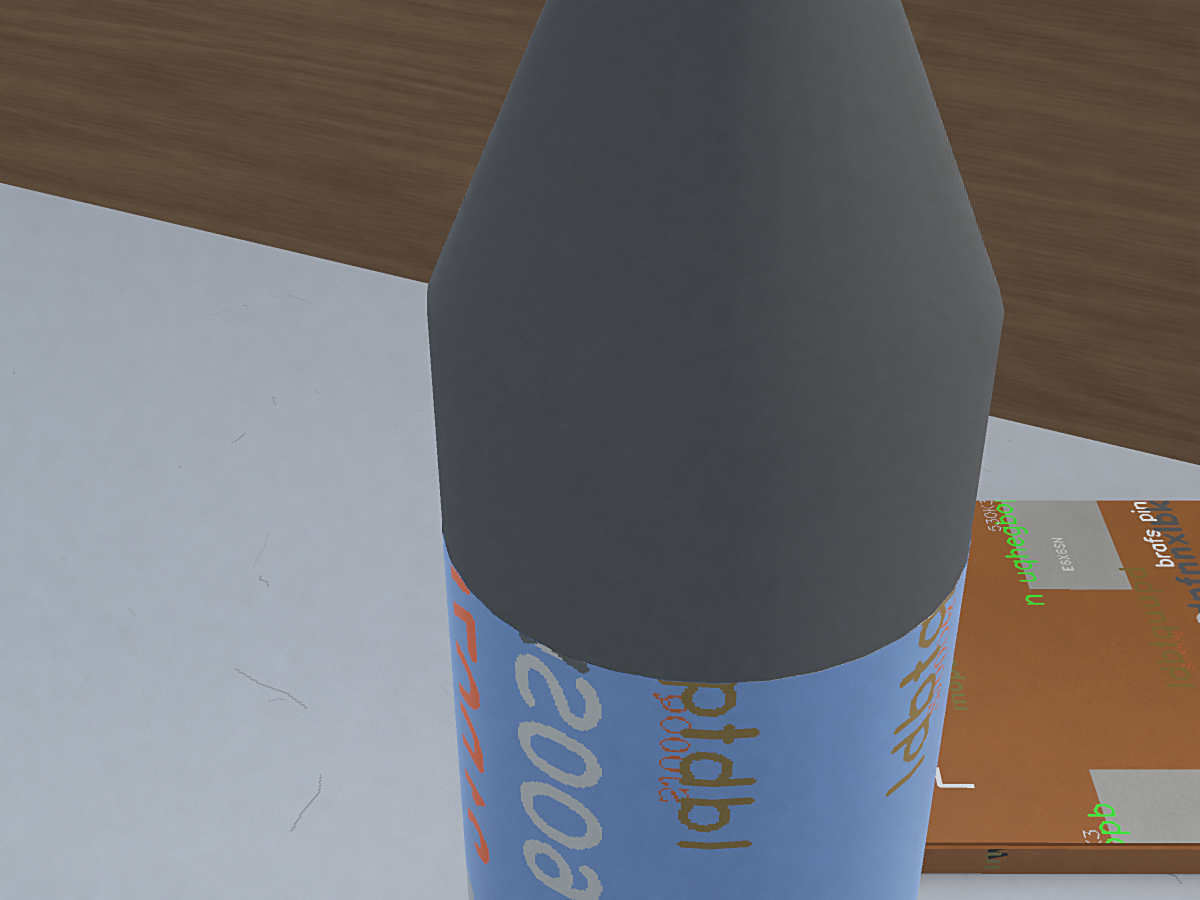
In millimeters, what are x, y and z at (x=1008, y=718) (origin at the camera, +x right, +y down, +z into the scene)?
(100, 66, 408)

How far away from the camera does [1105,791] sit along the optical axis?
15.24 inches

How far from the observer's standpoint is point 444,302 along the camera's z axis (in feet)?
0.69

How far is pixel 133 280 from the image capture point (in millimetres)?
617

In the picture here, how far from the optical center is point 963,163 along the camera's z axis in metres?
0.82

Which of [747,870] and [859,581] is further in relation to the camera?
[747,870]

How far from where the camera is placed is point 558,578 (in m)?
0.21

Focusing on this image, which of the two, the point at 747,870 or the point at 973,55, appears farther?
the point at 973,55

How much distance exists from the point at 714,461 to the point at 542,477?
0.02 m

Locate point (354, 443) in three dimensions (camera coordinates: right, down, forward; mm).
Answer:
(-78, -2, 526)

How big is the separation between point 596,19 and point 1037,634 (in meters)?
0.29

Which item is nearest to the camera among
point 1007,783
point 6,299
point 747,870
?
point 747,870

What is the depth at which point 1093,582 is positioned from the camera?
0.45 meters

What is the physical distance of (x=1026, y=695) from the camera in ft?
1.36

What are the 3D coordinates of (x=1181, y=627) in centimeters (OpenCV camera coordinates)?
(15.2, 4.6, 43.6)

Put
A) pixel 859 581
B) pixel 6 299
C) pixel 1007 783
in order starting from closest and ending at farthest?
pixel 859 581 → pixel 1007 783 → pixel 6 299

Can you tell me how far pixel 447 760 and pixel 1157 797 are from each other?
0.17 meters

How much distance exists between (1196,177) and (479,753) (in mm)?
634

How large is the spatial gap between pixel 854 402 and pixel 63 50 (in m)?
0.97

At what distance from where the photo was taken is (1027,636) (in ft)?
1.42

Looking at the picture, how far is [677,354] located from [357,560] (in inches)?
11.84

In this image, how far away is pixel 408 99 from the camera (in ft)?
3.12

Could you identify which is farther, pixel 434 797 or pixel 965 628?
pixel 965 628
